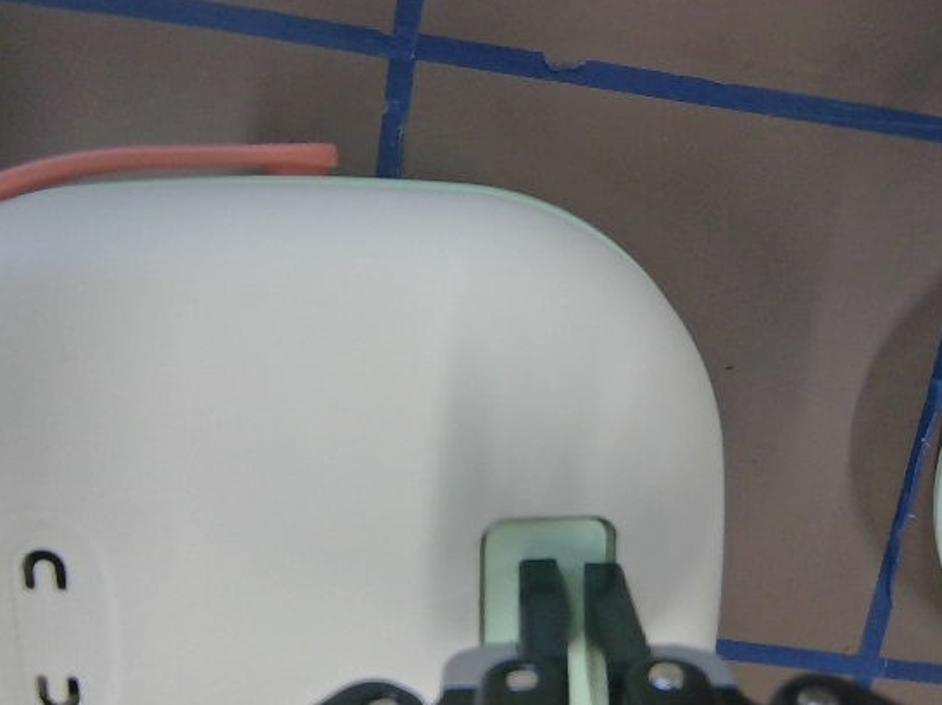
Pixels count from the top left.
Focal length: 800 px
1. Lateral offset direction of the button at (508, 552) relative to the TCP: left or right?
left
